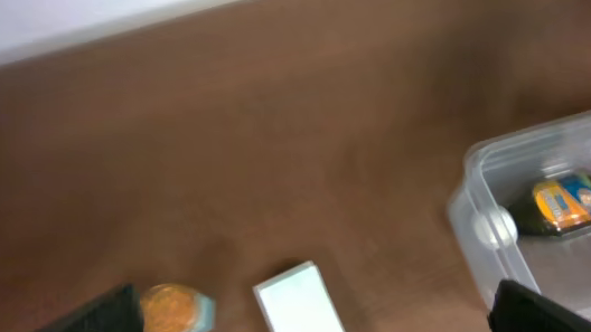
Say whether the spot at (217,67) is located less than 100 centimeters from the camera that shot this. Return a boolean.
True
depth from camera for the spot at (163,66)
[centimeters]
Close to 45.4 centimeters.
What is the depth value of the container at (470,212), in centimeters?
The container at (470,212) sits about 27.6 centimeters away.
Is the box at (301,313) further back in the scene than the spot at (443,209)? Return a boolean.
False
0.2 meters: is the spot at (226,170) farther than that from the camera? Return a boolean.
True
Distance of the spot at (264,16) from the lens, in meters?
The depth is 0.476 meters.
